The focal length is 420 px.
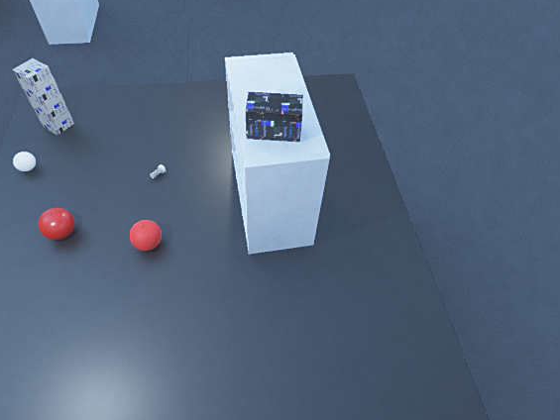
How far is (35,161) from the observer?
1239 millimetres

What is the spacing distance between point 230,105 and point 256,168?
0.383 m

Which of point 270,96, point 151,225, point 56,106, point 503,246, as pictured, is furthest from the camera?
point 503,246

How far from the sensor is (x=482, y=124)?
237.1 cm

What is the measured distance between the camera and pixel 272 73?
1.026m

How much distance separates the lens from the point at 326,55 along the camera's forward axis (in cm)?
271.0

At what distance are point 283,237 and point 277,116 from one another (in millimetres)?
351

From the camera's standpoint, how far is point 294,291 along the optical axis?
1.052 meters

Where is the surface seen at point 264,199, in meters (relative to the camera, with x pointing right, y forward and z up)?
(-0.035, 0.936, 0.023)

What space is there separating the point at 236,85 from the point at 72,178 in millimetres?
594

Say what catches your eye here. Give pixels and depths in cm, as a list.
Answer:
- box (44, 95): 123.5 cm
- ball (24, 161): 121.0 cm

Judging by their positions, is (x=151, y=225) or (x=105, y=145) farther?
(x=105, y=145)

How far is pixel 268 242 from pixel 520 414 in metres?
1.137

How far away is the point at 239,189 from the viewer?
1.217 metres

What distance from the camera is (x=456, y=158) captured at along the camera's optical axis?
220.2cm

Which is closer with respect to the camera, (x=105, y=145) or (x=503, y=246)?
(x=105, y=145)

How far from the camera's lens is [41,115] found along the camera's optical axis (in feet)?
4.274

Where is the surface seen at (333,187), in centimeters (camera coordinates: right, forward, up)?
(15.8, 125.5, 6.6)
